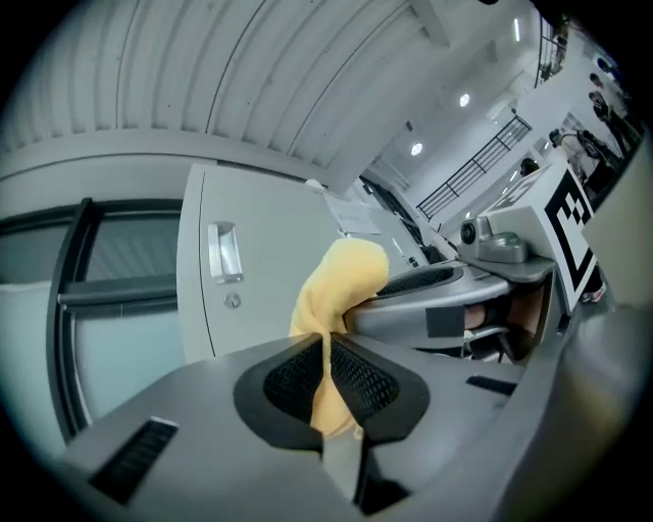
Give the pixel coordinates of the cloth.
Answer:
[336,297]

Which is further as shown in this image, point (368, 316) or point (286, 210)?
point (286, 210)

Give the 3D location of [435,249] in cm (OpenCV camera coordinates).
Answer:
(109.0, -8.8, 134.8)

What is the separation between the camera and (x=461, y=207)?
4.738 m

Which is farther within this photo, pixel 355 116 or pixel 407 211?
pixel 407 211

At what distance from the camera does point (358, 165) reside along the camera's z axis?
57.80 inches

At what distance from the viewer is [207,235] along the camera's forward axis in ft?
0.662

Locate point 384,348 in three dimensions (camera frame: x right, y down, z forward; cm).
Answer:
(3.3, 5.1, 7.7)

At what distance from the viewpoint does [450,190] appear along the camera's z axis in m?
4.894

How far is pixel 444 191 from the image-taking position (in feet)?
16.543

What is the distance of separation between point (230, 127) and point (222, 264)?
54.48 inches

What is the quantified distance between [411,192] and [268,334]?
291.41 inches

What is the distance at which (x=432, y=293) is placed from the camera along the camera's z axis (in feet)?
0.255

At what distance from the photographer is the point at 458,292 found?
6.7 cm

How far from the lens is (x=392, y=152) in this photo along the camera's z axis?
4394 mm

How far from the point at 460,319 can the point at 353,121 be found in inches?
71.49

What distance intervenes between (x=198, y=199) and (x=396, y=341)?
0.340 meters

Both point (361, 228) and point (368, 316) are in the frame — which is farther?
point (361, 228)
